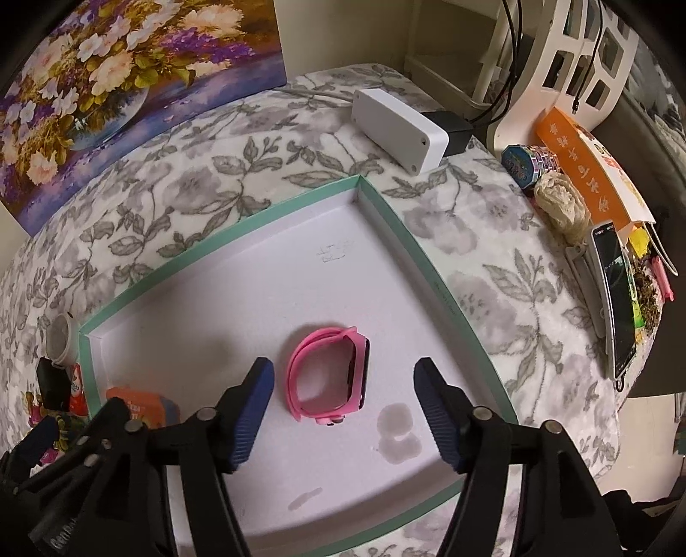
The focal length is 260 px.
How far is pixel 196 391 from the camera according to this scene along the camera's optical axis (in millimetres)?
163

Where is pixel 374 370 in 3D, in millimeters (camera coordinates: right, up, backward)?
(22, -51, -170)

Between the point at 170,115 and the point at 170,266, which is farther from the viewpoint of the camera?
the point at 170,115

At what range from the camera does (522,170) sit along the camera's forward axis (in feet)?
0.745

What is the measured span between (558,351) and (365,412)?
181 mm

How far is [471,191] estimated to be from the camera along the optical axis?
0.227m

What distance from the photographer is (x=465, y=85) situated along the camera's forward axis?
291 millimetres

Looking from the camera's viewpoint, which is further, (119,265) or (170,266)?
(119,265)

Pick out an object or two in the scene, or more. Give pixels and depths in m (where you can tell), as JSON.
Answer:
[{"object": "tape roll", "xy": [63, 340]}, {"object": "orange-and-blue case", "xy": [141, 403], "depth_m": 0.137}, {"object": "phone", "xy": [617, 296]}, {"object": "orange box", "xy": [591, 172]}, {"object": "pink watch", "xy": [330, 377], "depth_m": 0.168}, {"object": "white rack", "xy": [570, 56]}]

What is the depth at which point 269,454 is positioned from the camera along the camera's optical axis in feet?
0.492

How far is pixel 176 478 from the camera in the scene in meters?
0.137

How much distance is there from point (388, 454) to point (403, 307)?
0.342ft

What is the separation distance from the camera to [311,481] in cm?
14.4

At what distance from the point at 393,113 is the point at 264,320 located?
0.215 meters

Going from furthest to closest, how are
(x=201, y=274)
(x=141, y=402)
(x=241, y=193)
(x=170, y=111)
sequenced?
(x=170, y=111), (x=241, y=193), (x=201, y=274), (x=141, y=402)

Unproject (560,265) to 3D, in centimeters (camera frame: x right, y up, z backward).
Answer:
(22.8, 3.0, -20.3)

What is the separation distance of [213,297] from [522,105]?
387 mm

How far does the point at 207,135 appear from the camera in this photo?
0.848 feet
